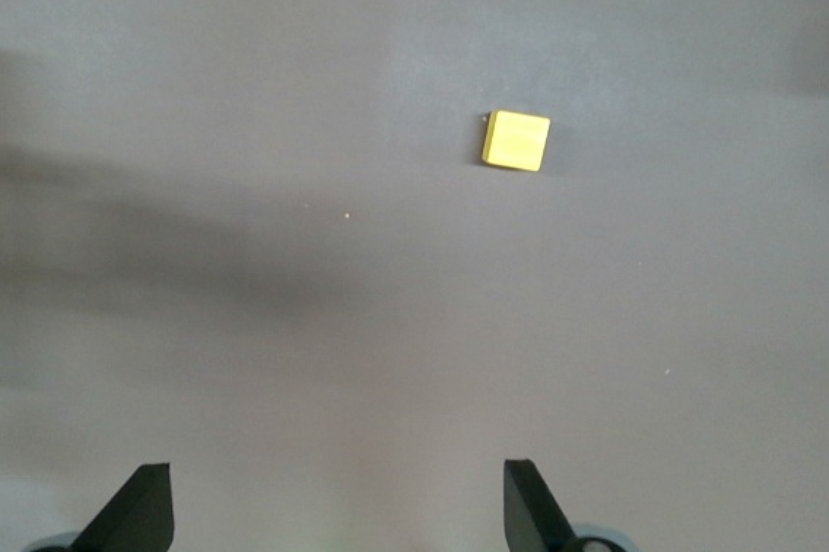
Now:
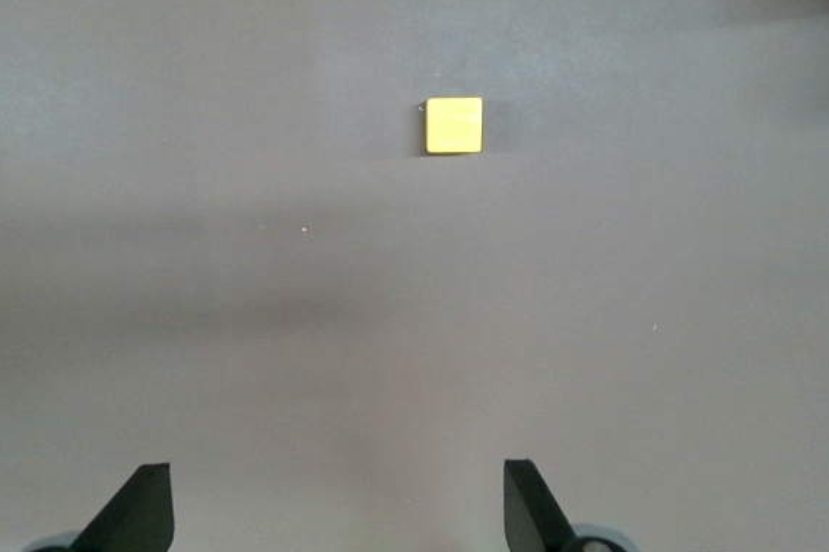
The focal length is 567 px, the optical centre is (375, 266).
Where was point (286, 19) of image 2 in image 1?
[371, 6]
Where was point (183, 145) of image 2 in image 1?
[244, 110]
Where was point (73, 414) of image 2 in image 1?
[80, 356]
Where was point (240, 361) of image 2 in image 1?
[257, 333]
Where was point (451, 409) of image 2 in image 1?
[455, 416]
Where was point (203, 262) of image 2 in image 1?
[241, 229]
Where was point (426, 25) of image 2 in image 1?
[506, 38]
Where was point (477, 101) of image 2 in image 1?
[546, 122]
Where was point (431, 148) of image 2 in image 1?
[489, 158]
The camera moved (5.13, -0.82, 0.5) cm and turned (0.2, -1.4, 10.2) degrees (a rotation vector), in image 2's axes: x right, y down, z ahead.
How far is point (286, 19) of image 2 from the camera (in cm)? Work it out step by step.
In image 1: (371, 6)
Lens distortion: small
With the camera's turn undone = (371, 6) rotated by (-0.2, 1.4, -10.2) degrees = (339, 12)
Disparity in x = 339 - 286 = 53 px
Pixels from centre = 339 - 375 = -36 px
Depth = (focal length × move right - pixels from centre × move ahead) / disparity = (567 × 5.13 - (-36) × 0.5) / 53 = (2908.71 - (-18)) / 53 = 2926.71 / 53 = 55.2 cm
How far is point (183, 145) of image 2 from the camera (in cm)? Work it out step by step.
In image 1: (244, 110)
Lens distortion: small
With the camera's turn undone = (244, 110) rotated by (-0.2, 1.4, -10.2) degrees = (233, 137)
Disparity in x = 233 - 183 = 50 px
Pixels from centre = 233 - 375 = -142 px
Depth = (focal length × move right - pixels from centre × move ahead) / disparity = (567 × 5.13 - (-142) × 0.5) / 50 = (2908.71 - (-71)) / 50 = 2979.71 / 50 = 59.6 cm
